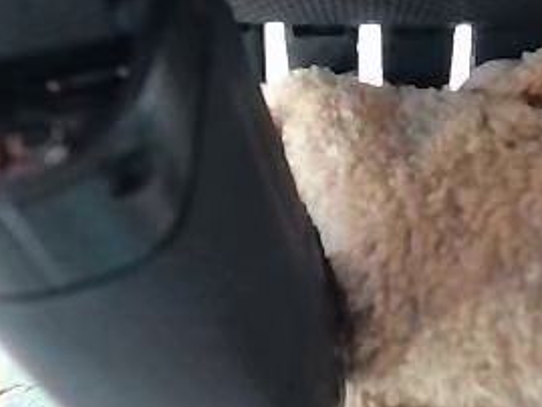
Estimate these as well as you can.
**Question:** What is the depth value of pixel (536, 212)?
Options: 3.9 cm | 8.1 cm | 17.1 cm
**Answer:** 8.1 cm

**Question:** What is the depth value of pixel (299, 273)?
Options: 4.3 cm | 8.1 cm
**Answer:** 8.1 cm

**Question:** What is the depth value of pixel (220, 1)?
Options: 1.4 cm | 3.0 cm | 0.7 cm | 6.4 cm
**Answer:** 6.4 cm

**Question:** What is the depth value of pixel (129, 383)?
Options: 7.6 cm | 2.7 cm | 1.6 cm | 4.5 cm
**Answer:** 7.6 cm

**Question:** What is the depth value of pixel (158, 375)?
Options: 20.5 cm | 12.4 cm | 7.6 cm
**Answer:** 7.6 cm

